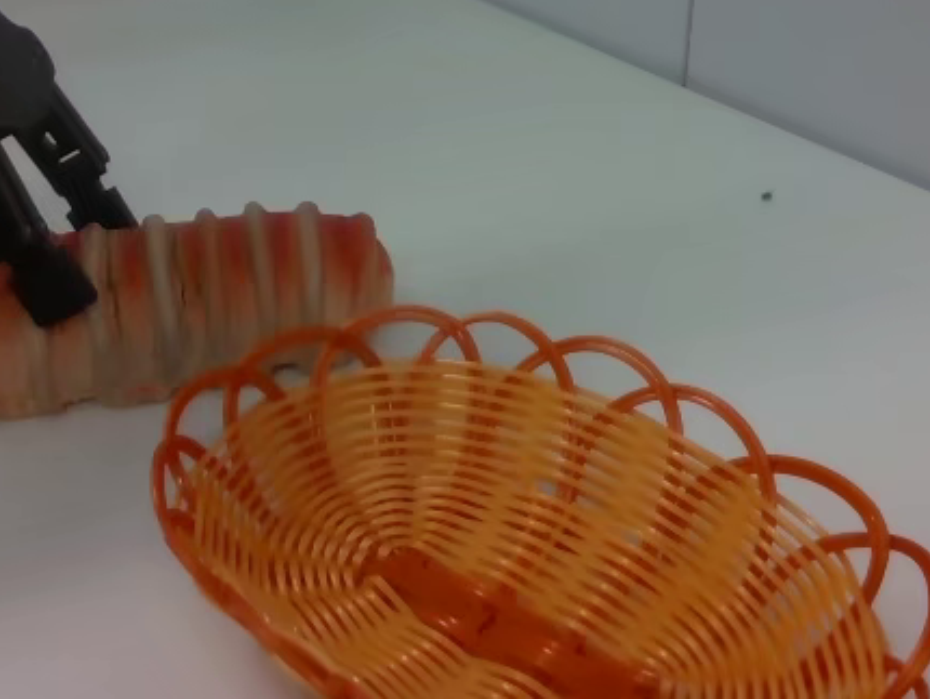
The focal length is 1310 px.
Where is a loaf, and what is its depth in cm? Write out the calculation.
Location: (219, 291)
Opposite edges: (140, 226), (161, 398)
Span in pixels = √((161 − 140)² + (398 − 226)²) = 173 px
Physical span ≈ 5.4 cm
Distance from the camera = focal length × physical span ÷ span in pixels = 1310 × 5.4 ÷ 173 = 40.9 cm
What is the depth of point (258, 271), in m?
0.40
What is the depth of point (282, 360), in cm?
40.2
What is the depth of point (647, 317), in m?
0.44
